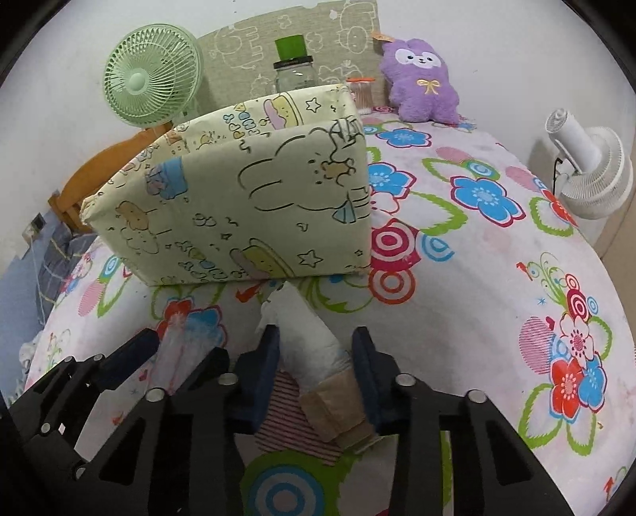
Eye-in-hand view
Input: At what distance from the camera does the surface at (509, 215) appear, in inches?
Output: 7
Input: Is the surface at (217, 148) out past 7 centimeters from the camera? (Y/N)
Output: Y.
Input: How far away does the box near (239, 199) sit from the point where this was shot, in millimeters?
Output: 109
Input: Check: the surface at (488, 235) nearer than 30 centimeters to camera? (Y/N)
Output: Y.
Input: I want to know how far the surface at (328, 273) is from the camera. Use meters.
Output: 0.15
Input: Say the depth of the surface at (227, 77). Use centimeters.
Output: 42
